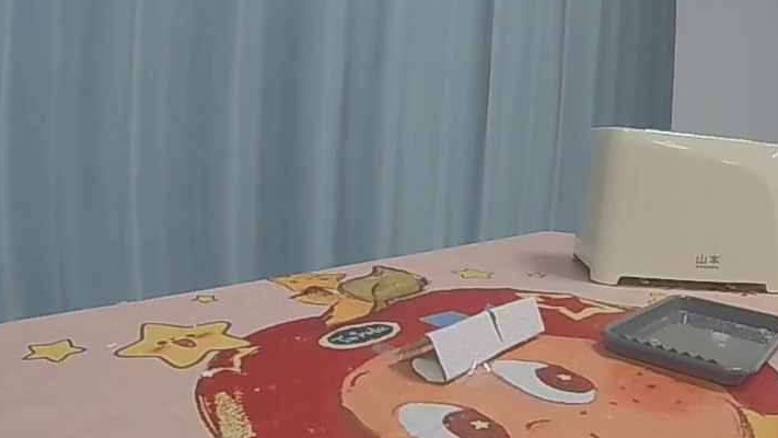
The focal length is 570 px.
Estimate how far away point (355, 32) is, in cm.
118.0
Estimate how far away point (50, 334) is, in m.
0.322
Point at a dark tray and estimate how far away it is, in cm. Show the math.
Position in the image: (740, 338)
Endpoints: (627, 316), (770, 355)
Span in the image = sqrt((770 - 627)**2 + (355 - 316)**2) = 148 px
Physical span ~ 10.7 cm
Distance from the camera = focal length * physical span / span in the image = 570 * 10.7 / 148 = 41.2 cm
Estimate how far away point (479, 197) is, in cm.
156.5
